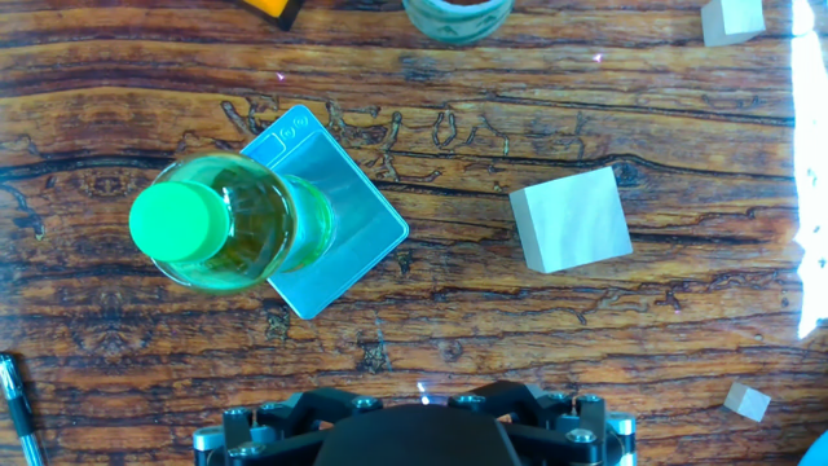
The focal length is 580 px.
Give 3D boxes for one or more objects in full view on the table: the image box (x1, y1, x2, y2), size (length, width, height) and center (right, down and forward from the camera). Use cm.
- white cube: [510, 167, 633, 273], [6.3, 5.7, 6.3], [10.4, -0.8, 41.0] cm
- white cube: [724, 382, 771, 422], [2.1, 2.0, 2.1], [24.6, 12.5, 43.3] cm

